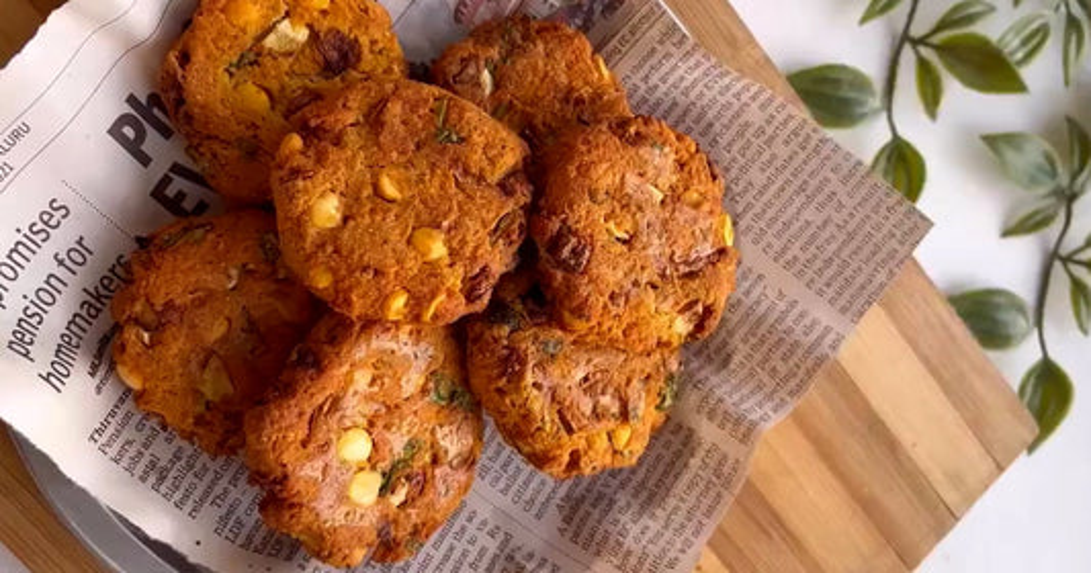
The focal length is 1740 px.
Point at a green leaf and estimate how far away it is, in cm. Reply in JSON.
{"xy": [836, 95], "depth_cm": 47.5}
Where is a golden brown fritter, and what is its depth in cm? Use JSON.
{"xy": [400, 201], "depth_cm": 35.6}
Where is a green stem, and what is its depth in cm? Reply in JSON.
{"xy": [1049, 275], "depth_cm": 50.6}
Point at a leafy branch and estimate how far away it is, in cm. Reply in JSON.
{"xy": [1040, 215], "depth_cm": 50.2}
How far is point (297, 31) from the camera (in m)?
0.368
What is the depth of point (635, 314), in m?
0.369
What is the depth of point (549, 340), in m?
0.374
